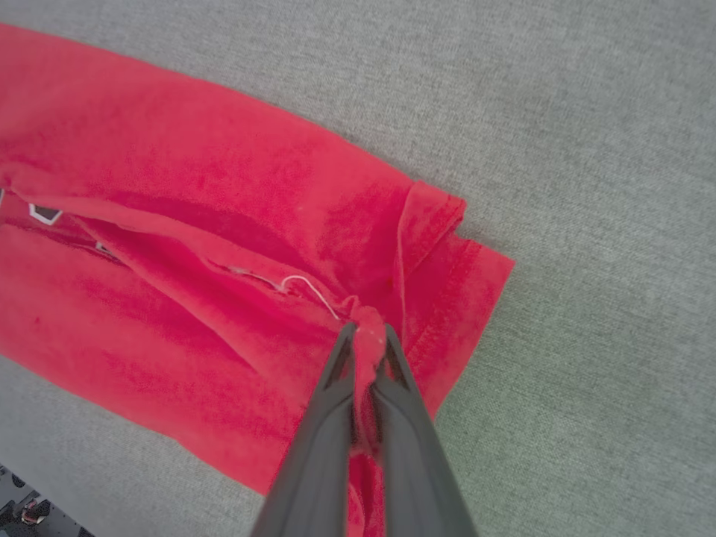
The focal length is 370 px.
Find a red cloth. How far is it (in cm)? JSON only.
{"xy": [274, 239], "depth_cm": 14.2}
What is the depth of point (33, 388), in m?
0.18
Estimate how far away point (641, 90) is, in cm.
13.0
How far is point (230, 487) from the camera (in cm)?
15.9
